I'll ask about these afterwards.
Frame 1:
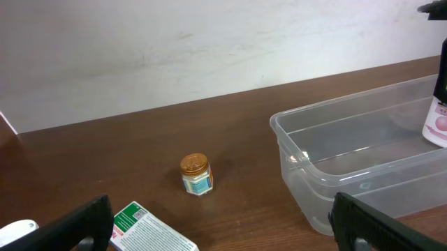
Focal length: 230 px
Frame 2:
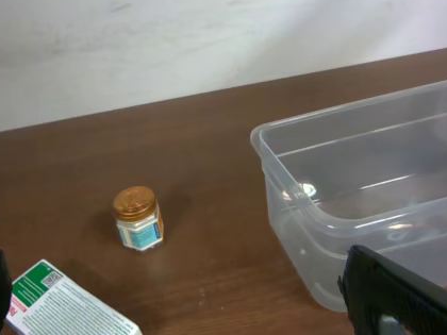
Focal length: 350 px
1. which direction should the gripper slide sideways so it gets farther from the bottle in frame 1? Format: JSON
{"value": "left"}
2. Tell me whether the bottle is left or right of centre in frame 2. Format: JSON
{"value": "left"}
